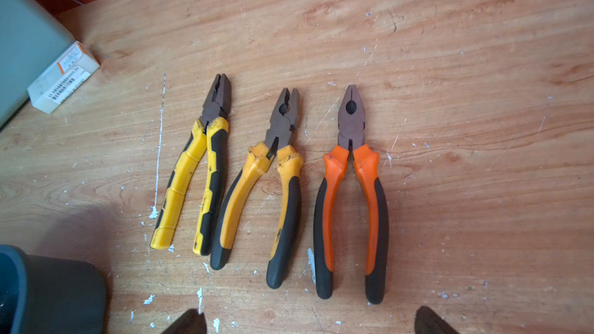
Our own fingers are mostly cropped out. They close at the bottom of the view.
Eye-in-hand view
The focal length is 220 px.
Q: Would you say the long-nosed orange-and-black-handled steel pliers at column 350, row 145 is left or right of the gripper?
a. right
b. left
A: a
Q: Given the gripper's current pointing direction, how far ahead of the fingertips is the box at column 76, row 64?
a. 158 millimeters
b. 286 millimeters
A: b
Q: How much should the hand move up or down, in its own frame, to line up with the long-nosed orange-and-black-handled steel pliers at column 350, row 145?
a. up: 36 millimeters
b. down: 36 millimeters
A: a
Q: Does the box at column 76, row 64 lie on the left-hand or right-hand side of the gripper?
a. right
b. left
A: b
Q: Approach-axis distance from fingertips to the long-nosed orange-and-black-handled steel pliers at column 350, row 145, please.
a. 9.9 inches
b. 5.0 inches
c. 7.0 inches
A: b
